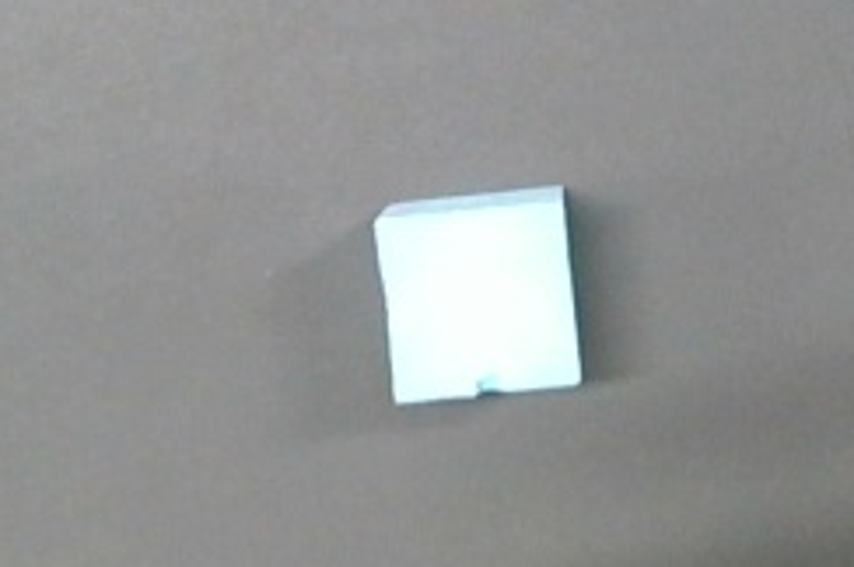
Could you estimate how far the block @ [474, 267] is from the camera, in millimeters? The camera sees the block @ [474, 267] at a depth of 429 mm.
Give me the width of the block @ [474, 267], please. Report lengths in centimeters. Edge to edge, the block @ [474, 267] spans 6 cm.
